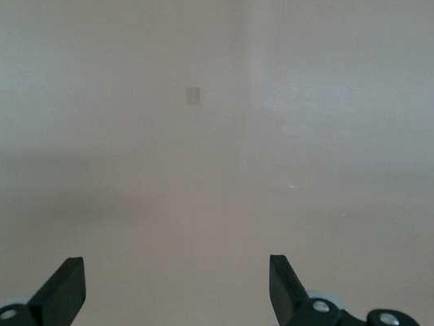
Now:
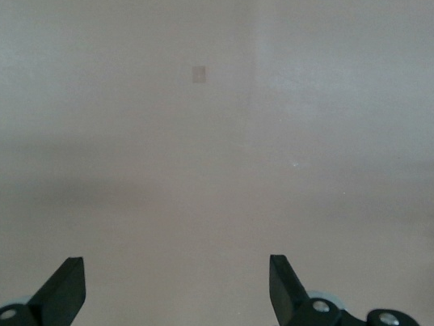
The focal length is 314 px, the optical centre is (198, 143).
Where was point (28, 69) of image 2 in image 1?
[20, 92]
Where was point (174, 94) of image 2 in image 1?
[169, 116]
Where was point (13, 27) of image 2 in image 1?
[6, 50]
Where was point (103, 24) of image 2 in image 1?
[97, 47]
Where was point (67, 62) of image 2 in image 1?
[60, 85]
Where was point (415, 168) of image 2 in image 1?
[414, 188]
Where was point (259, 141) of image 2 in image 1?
[255, 162]
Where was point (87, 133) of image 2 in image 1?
[80, 156]
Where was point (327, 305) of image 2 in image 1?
on the gripper
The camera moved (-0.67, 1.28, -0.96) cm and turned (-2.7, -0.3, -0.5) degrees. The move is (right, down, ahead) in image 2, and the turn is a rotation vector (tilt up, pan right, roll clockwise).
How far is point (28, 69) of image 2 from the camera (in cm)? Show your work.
Match in image 1: (20, 92)
Lens distortion: small
Without the rotation = (20, 92) rotated by (2.7, 0.3, 0.5) degrees = (21, 75)
Shift in x = 21 - 28 = -7 px, too small to triangulate
Estimated depth ≈ 54.6 cm
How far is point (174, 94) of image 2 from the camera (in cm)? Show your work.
Match in image 1: (169, 116)
Lens distortion: small
Without the rotation = (169, 116) rotated by (2.7, 0.3, 0.5) degrees = (171, 101)
Shift in y = 101 - 94 = 7 px, too small to triangulate
Estimated depth ≈ 56.4 cm
